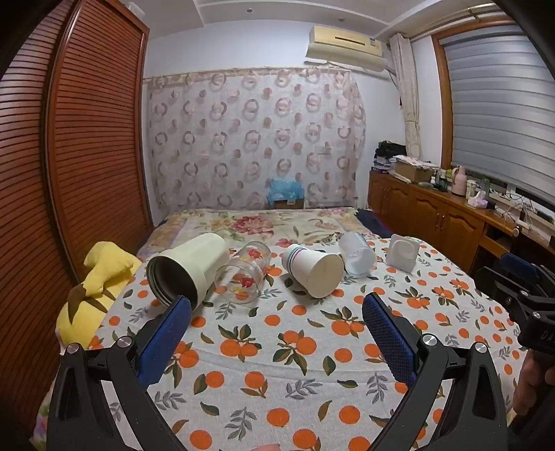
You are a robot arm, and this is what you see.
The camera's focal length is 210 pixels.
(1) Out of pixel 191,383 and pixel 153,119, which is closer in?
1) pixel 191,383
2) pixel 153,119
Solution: 1
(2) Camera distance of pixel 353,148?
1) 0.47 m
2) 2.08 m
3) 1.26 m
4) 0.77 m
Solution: 2
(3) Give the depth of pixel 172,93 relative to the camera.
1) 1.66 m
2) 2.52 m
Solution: 1
